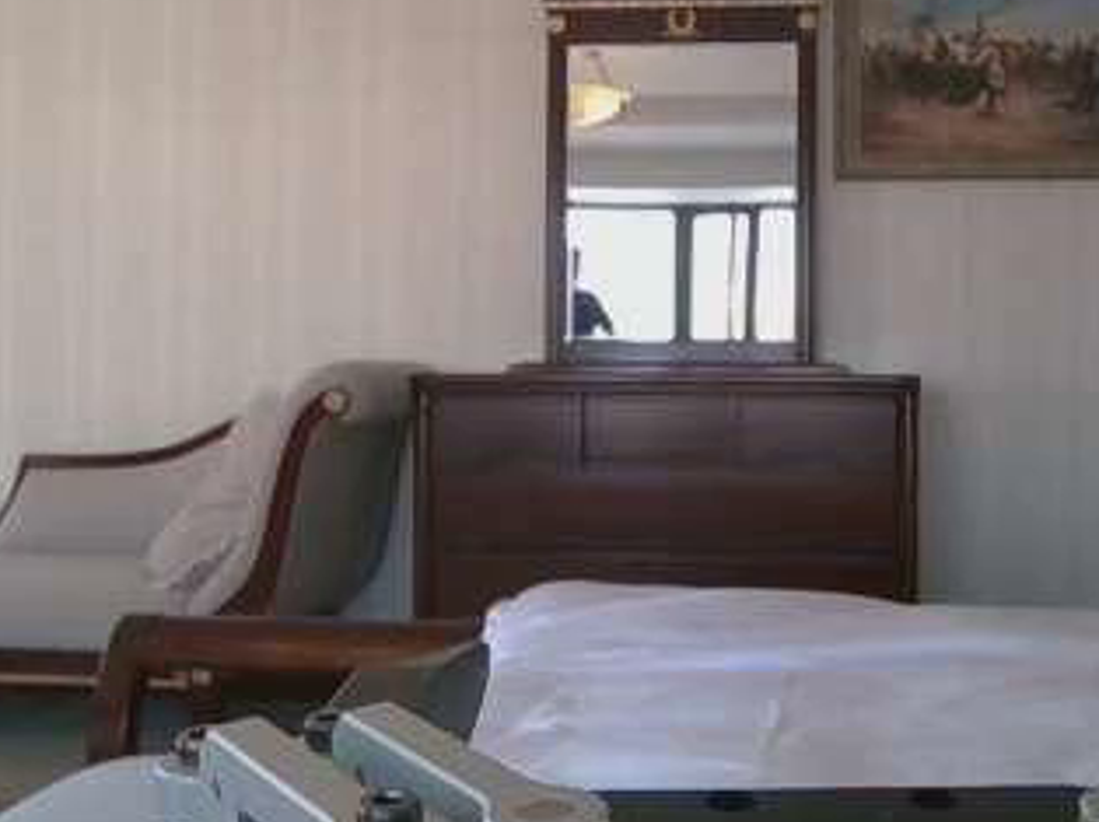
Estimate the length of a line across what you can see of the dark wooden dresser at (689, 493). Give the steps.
Real span ≈ 111.9 cm
Opposite edges: (418, 493), (915, 493)
Span in the image = 915 − 418 = 497 px
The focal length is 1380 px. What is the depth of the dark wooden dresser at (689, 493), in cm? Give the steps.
Depth = focal length × real span ÷ span in the image = 1380 × 111.9 ÷ 497 = 310.7 cm
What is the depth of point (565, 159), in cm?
354.4
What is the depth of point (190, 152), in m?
3.63
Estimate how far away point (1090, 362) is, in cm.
352.6
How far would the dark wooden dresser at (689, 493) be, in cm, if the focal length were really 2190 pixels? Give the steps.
Depth = focal length × real span ÷ span in the image = 2190 × 111.9 ÷ 497 = 493.1 cm
